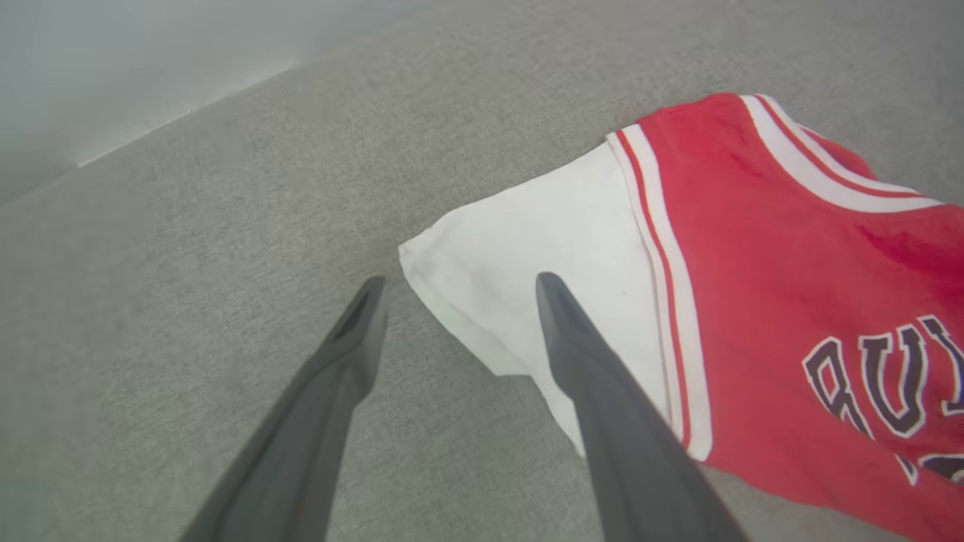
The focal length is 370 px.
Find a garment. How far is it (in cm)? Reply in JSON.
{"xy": [801, 277], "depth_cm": 18.1}
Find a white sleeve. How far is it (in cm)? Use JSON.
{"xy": [553, 226], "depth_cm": 19.0}
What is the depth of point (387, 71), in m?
0.217
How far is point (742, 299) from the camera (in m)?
0.181
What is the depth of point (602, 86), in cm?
21.6
